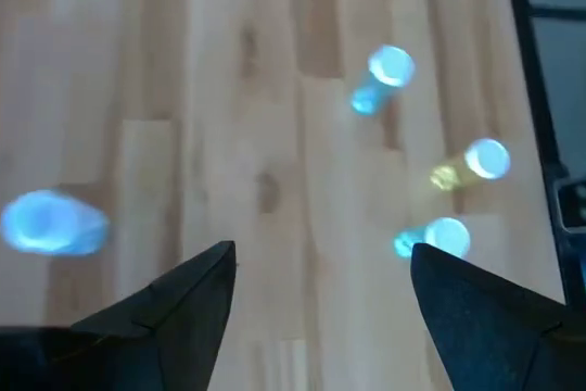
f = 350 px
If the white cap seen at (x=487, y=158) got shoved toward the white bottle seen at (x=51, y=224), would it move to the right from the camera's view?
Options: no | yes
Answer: no
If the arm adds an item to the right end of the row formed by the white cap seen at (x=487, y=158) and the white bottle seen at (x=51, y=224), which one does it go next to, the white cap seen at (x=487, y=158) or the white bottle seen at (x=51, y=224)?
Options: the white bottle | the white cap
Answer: the white cap
